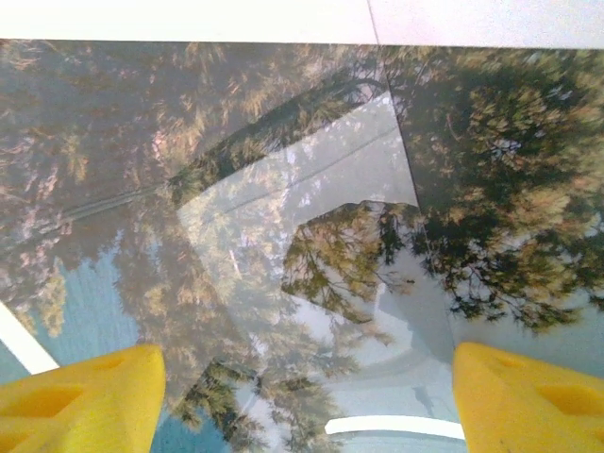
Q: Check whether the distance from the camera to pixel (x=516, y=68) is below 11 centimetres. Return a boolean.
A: True
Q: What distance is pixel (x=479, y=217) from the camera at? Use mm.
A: 84 millimetres
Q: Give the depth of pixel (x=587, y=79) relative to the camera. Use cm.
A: 7.0 centimetres
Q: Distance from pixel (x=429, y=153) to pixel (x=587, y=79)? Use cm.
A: 3.2 centimetres
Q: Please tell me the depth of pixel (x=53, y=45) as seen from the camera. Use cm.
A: 13.2 centimetres
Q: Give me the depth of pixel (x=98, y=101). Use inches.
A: 5.1 inches
